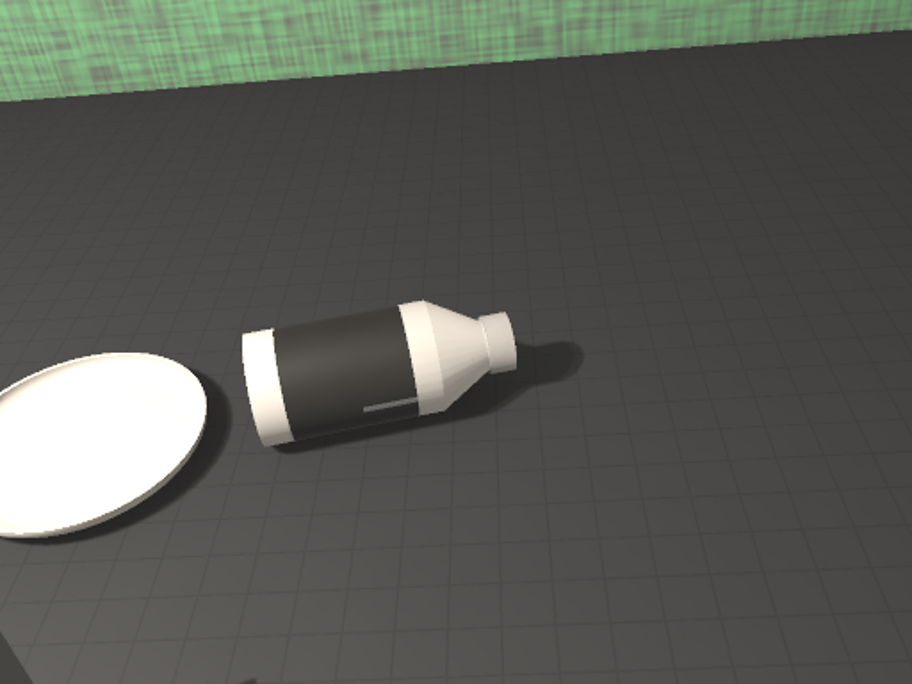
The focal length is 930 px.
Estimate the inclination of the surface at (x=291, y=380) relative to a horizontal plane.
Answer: 49°
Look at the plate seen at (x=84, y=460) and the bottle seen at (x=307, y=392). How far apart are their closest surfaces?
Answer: 28 mm
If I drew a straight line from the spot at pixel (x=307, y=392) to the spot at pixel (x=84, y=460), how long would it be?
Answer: 127 mm
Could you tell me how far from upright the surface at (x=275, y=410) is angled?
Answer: 14°
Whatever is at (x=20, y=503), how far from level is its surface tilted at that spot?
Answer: 0°
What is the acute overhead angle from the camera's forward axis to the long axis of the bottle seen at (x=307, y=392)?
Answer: 82°
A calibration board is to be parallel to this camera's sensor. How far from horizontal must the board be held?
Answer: 53°
